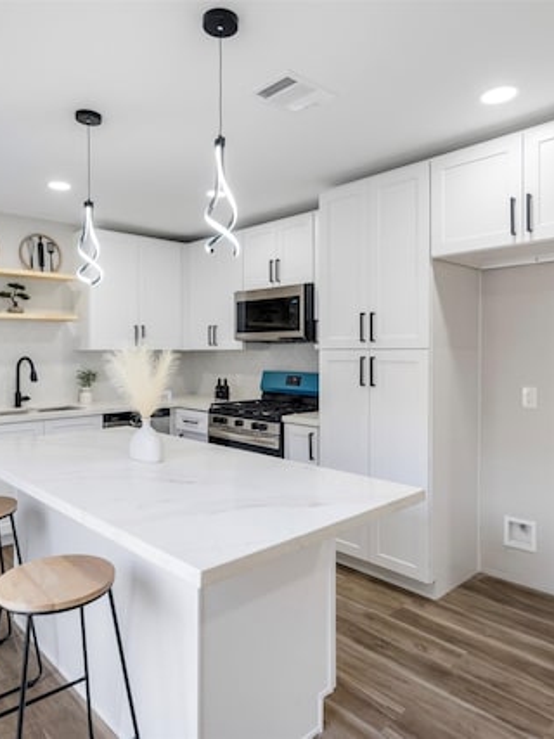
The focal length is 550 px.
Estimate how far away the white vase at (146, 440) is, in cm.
231.1
